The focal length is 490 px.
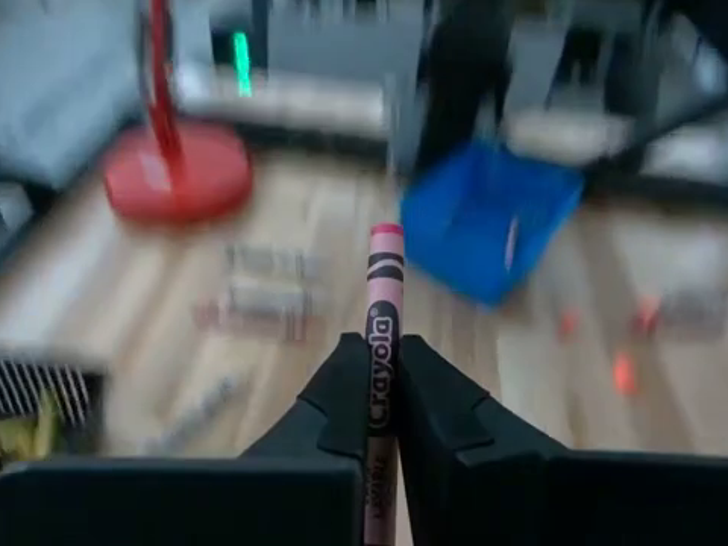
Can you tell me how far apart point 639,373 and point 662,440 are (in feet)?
0.181

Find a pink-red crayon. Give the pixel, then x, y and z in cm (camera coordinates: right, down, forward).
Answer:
(376, 326), at (0.2, 1.1, 10.0)

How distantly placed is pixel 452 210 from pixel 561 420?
22.8 centimetres

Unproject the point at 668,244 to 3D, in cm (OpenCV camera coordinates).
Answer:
(30.5, -2.8, 51.0)

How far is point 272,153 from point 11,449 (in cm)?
38.7

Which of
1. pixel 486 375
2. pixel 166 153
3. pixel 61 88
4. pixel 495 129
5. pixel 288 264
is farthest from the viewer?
pixel 61 88

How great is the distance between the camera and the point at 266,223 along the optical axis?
0.472m

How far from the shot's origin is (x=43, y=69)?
2.585 m

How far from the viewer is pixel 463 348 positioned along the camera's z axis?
1.267ft

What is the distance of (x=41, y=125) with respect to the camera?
2.163m

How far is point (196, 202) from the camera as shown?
44.6 cm

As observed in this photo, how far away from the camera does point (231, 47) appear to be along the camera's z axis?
1825 mm

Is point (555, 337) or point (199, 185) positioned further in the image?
point (199, 185)

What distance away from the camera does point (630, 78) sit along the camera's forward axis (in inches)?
69.60

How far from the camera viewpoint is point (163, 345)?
14.08 inches

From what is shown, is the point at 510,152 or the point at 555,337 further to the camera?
the point at 510,152

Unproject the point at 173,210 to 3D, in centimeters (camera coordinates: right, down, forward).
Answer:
(-17.5, -5.8, 44.1)

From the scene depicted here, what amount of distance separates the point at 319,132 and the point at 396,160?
0.110 m
